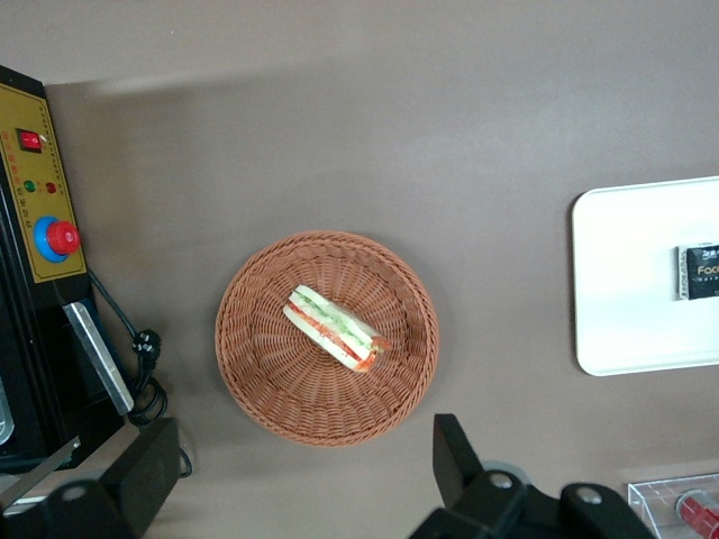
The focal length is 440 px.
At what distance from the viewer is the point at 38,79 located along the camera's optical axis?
57.9 centimetres

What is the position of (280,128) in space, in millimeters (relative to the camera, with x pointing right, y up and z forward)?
(-111, 198, 586)

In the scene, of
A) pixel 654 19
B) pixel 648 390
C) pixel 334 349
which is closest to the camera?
pixel 334 349

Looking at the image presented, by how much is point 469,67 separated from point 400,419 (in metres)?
0.478

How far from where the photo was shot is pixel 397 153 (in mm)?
589

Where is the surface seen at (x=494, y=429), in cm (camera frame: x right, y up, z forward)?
(19.8, -23.1, 64.9)

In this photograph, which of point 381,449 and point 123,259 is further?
point 381,449

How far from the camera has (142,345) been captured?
60.7cm

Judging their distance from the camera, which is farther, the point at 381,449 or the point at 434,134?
the point at 381,449

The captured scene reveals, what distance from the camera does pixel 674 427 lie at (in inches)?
25.43

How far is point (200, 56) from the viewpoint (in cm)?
57.3

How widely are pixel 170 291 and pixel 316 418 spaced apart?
27.6 centimetres

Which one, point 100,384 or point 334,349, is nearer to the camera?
point 334,349

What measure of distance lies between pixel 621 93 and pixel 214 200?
56.8 centimetres

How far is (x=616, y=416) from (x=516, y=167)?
0.398m

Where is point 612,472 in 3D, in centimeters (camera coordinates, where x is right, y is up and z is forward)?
(38.0, -29.9, 65.8)

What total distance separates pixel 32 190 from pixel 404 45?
0.499 meters

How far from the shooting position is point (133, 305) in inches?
24.54

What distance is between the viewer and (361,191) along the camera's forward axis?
0.598 metres

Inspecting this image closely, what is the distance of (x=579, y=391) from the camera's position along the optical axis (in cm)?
63.9

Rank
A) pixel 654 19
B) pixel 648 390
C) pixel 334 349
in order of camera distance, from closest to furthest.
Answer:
pixel 334 349 → pixel 654 19 → pixel 648 390

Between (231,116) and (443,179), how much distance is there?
29.7 cm

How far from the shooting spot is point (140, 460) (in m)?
0.119
